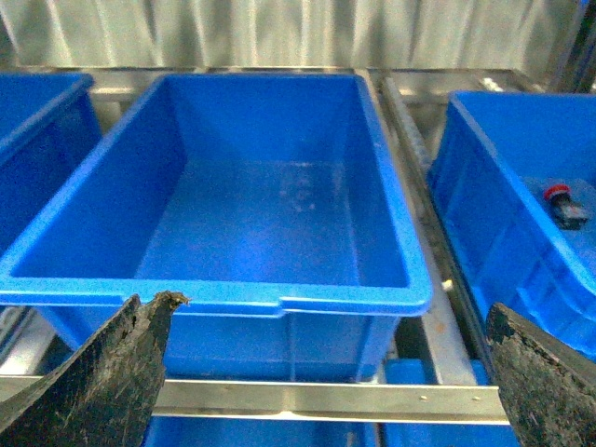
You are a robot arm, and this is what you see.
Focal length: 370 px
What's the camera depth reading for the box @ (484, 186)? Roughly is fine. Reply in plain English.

Seen from the camera, the box @ (484, 186) lies at a depth of 0.48 m.

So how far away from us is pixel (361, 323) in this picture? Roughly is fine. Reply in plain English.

Pixel (361, 323) has a depth from the camera of 0.33 m.

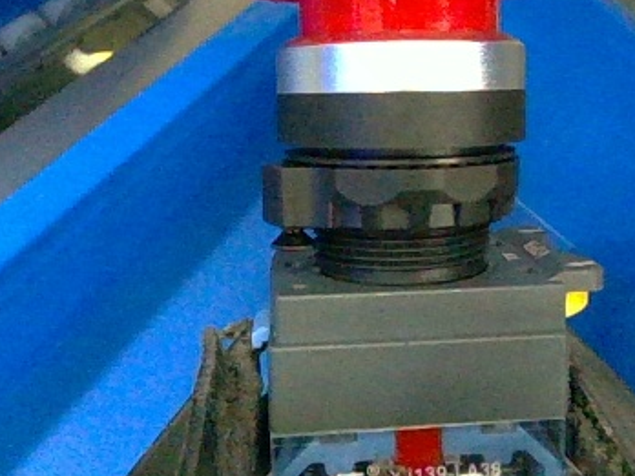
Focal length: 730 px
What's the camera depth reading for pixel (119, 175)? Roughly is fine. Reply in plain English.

Seen from the camera, pixel (119, 175) lies at a depth of 0.26 m.

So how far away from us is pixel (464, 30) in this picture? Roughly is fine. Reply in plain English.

Pixel (464, 30) has a depth from the camera of 0.08 m.

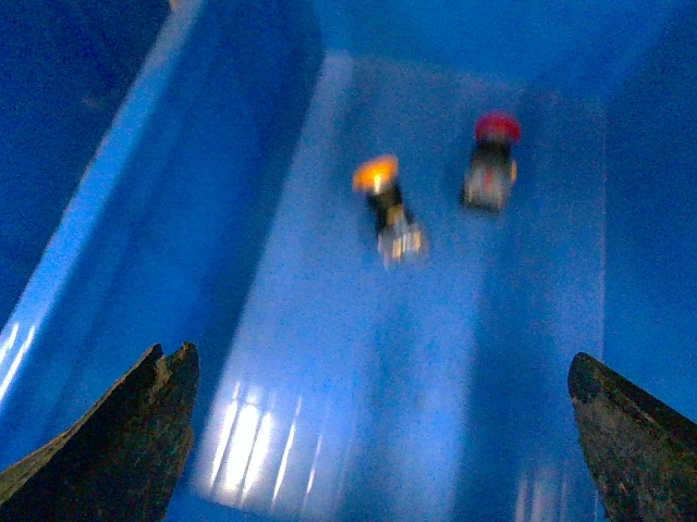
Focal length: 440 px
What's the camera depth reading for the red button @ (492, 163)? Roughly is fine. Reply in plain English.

Seen from the camera, the red button @ (492, 163) lies at a depth of 0.36 m.

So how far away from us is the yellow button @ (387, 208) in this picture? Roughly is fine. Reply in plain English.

The yellow button @ (387, 208) has a depth from the camera of 0.35 m.

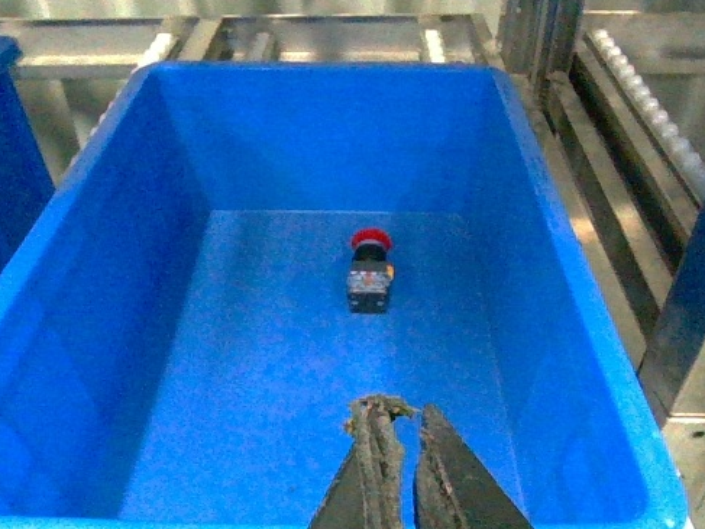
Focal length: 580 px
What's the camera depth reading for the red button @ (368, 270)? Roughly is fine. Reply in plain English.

Seen from the camera, the red button @ (368, 270) lies at a depth of 0.53 m.

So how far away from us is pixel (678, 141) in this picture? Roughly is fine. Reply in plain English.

Pixel (678, 141) has a depth from the camera of 0.76 m.

